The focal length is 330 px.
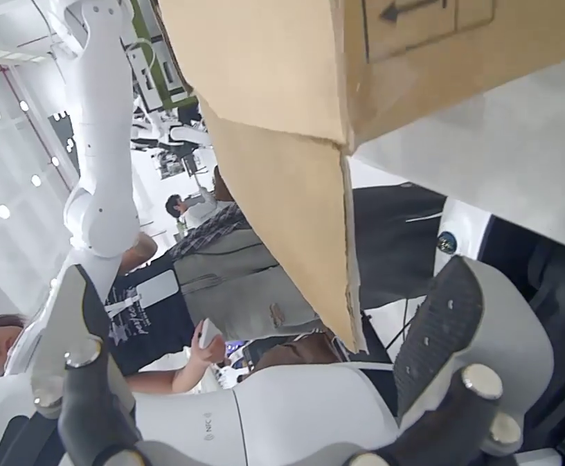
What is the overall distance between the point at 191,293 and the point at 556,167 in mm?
754

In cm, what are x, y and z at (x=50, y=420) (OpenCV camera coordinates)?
(-5.8, 4.6, 7.3)

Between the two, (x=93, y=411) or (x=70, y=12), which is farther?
(x=70, y=12)

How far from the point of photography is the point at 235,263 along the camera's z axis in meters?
0.849

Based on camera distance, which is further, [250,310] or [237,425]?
[250,310]

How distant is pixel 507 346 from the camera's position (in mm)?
74

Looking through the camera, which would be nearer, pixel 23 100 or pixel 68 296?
pixel 68 296

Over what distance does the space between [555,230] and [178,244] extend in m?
0.788

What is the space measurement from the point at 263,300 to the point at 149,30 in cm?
152.3

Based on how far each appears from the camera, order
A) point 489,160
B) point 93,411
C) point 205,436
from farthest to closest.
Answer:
1. point 205,436
2. point 489,160
3. point 93,411

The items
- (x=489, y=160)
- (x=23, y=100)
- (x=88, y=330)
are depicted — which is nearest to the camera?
(x=88, y=330)

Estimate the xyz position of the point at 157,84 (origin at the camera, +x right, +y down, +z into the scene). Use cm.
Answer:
(-68.6, -79.7, 177.0)

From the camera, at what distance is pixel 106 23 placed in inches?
15.50

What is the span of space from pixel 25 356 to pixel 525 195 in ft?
2.300

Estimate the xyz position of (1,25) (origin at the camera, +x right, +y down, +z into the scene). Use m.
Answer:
(-4.708, -3.492, 5.088)

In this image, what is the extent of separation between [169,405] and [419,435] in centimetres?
44.2

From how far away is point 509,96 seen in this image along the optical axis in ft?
0.738

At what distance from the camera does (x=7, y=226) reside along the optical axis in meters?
4.688

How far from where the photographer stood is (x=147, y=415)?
395 mm

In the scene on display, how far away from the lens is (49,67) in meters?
5.816

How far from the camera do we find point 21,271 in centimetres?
468.9

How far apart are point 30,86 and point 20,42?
2.480 feet

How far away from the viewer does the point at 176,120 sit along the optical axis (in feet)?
10.636
